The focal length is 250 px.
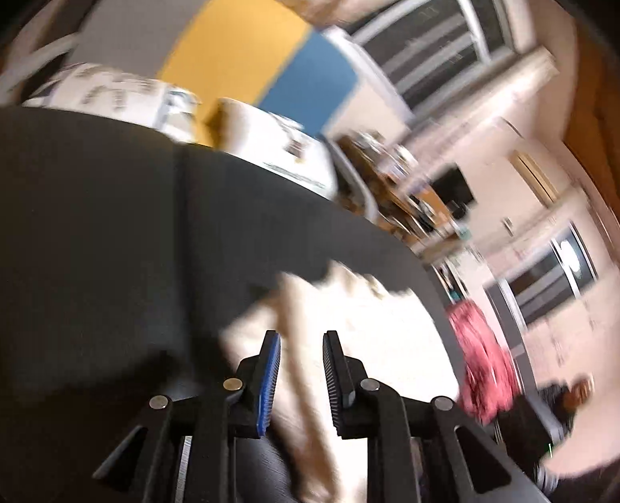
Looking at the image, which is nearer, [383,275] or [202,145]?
[202,145]

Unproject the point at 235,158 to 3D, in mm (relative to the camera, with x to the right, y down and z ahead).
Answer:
(-124, -159, 380)

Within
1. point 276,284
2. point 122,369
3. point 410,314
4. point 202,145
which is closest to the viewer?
point 122,369

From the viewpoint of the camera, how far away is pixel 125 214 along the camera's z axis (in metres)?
0.183

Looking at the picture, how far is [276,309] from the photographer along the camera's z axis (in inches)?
8.64

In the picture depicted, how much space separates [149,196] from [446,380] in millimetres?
576

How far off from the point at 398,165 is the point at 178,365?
161.1 cm

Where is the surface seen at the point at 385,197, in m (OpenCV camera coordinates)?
(0.418, -0.306, 1.300)

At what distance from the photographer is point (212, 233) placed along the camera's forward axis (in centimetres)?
25.2

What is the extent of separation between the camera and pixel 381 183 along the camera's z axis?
128.5 cm

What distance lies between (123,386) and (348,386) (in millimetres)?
147

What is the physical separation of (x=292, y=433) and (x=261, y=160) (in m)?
0.738

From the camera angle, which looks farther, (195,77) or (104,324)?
(195,77)

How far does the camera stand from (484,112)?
1288 millimetres

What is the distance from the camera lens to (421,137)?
1551mm

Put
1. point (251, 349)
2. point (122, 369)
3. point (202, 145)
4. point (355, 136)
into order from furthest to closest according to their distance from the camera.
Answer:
point (355, 136) > point (202, 145) > point (251, 349) > point (122, 369)

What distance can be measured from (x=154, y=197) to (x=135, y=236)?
0.194 ft

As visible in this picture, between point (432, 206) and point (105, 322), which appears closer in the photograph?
point (105, 322)

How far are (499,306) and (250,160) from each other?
10.011 ft

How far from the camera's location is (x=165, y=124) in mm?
469

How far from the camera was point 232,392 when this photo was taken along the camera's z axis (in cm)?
7.0

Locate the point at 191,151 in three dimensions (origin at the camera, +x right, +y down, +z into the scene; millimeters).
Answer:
(-171, -150, 308)

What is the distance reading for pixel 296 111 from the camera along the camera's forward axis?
91.9cm
